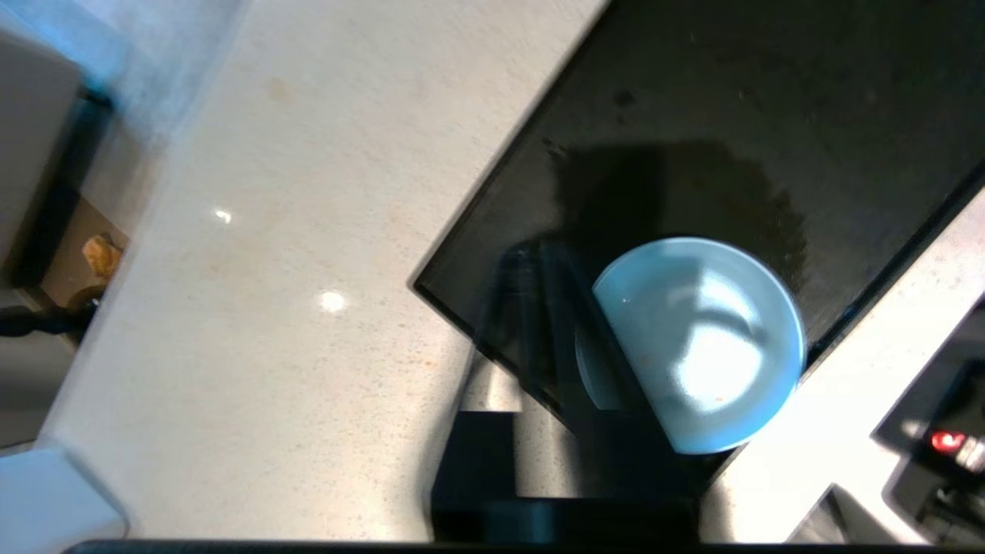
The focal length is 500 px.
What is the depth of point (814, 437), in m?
0.307
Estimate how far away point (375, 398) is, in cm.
40.9
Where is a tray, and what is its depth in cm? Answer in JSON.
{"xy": [692, 93], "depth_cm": 33.9}
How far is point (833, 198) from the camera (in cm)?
30.8
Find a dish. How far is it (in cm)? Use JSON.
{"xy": [709, 338], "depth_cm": 31.9}
